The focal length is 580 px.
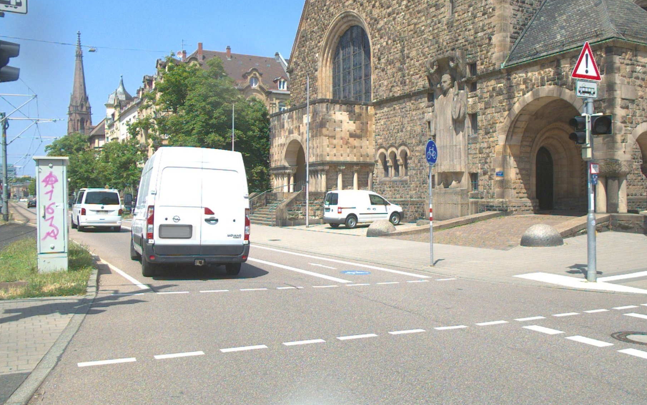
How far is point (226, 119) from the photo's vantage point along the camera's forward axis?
44.0m

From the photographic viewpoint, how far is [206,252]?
10.8 meters

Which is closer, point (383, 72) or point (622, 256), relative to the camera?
point (622, 256)

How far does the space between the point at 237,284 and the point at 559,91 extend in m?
17.3

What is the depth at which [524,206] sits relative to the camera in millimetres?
26103

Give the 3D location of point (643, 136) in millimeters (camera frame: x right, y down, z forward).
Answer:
(12676, -2498, 22575)

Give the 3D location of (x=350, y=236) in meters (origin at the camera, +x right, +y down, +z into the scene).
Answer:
(1.14, 1.36, 24.51)

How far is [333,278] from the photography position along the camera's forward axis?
12170mm

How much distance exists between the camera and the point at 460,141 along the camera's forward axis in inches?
1099

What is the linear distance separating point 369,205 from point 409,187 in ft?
12.5

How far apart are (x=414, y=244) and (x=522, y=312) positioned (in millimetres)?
11703

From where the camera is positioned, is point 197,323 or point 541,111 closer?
point 197,323

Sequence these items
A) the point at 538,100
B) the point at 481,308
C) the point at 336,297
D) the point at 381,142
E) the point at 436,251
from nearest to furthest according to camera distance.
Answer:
the point at 481,308 → the point at 336,297 → the point at 436,251 → the point at 538,100 → the point at 381,142

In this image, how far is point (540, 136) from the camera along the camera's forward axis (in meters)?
26.8

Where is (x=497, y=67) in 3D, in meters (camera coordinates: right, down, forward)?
(7.87, -5.84, 25.91)

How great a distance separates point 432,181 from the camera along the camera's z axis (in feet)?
99.7

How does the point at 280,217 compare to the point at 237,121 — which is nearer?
the point at 280,217

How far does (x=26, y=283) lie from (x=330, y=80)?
32284 mm

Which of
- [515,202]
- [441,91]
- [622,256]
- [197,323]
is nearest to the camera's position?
[197,323]

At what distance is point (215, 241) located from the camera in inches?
431

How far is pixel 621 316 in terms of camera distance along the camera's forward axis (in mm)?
8146

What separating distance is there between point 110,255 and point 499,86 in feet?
58.9

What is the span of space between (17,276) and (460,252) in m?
11.6
